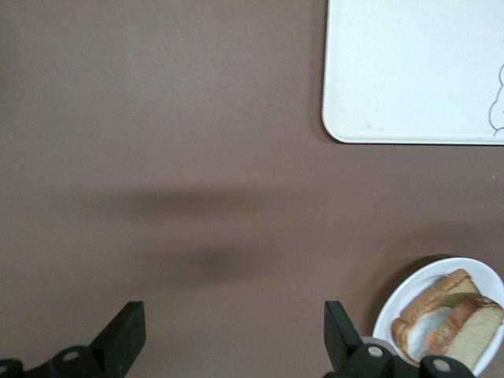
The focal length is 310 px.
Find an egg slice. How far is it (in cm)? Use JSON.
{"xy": [420, 334], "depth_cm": 41.8}
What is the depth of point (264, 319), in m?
0.393
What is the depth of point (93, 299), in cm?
33.8
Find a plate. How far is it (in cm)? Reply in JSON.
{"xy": [487, 279], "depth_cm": 42.5}
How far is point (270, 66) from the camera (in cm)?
33.4
